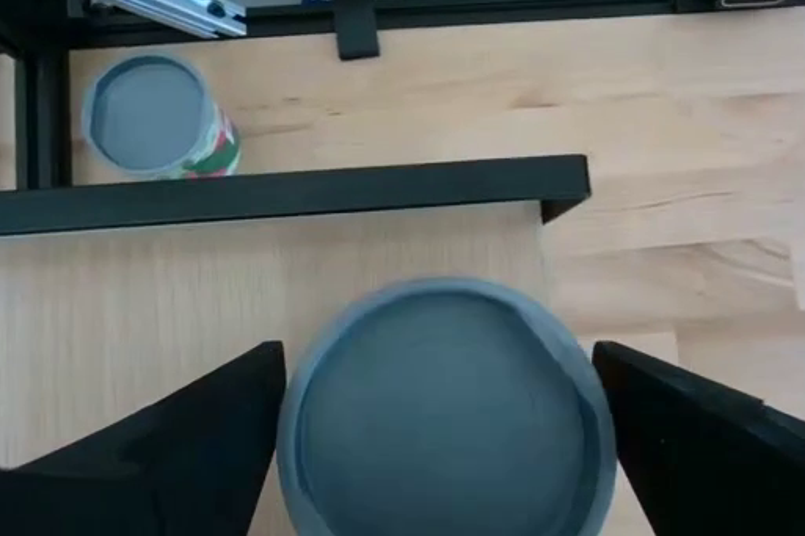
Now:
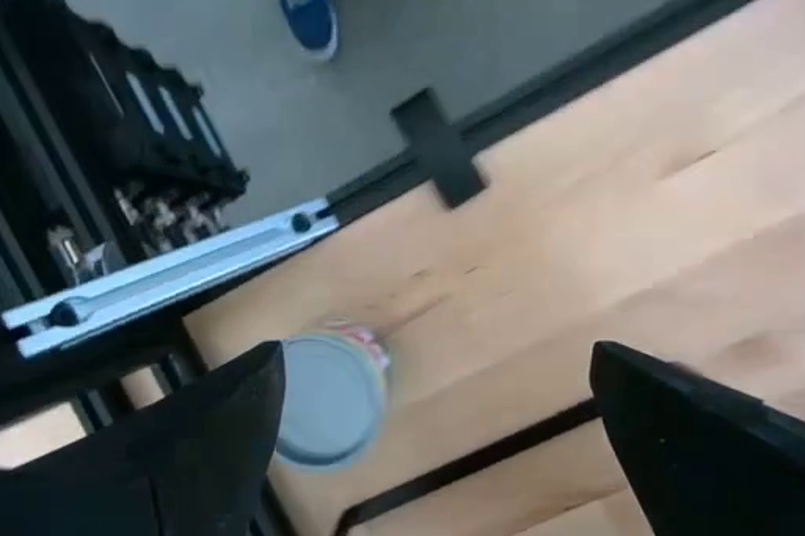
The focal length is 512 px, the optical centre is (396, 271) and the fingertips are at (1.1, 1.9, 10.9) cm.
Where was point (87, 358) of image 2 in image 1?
out of view
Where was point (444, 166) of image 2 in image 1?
[350, 28]
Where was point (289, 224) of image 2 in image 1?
[206, 3]
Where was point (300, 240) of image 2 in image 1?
[210, 21]
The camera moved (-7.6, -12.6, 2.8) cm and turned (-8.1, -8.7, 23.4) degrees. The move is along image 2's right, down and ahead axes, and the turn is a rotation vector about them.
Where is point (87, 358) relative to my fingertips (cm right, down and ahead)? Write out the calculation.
Match in image 1: out of view, so can't triangulate
Estimated depth ≈ 22.3 cm
Right of the camera ≈ -13.7 cm
Down from the camera ≈ 3.8 cm
Offset = (right, down, depth) − fingertips = (-13.7, 3.8, 22.3) − (1.1, 1.9, 10.9) = (-14.8, 1.9, 11.4) cm
If I closed now, would that point be between the fingertips? no
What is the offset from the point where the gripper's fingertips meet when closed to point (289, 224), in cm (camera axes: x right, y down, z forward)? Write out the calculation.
Match in image 1: (206, 3)
Lens distortion: small
Corrected for the turn = (206, 3) rotated by (8.1, 8.7, -23.4) degrees = (173, 12)
Shift in y = 12 − 224 = -212 px
Pixels from centre = 12 − 271 = -259 px
Depth = (focal length × move down − pixels from centre × move ahead) / shift = (512 × (-12.6) − (-259) × 2.8) / (-212) = (-6451.2 − (-725.2)) / (-212) = -5726 / (-212) = 27.0 cm
Right of the camera = (x − centre x) × depth / focal length = (289 − 396) × 27.0 / 512 = -5.6 cm
Down from the camera = (y − centre y) × depth / focal length = (224 − 271) × 27.0 / 512 = -2.5 cm
Offset = (right, down, depth) − fingertips = (-5.6, -2.5, 27.0) − (1.1, 1.9, 10.9) = (-6.7, -4.4, 16.1) cm
If I closed now, would that point be between the fingertips? no
